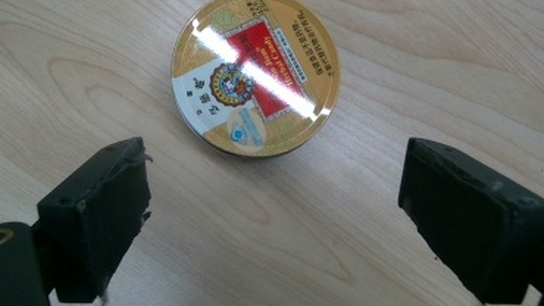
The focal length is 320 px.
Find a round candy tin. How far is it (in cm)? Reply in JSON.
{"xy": [256, 63], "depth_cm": 12.9}
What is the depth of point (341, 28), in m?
0.157
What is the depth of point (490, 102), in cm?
16.2
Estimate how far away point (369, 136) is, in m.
0.155
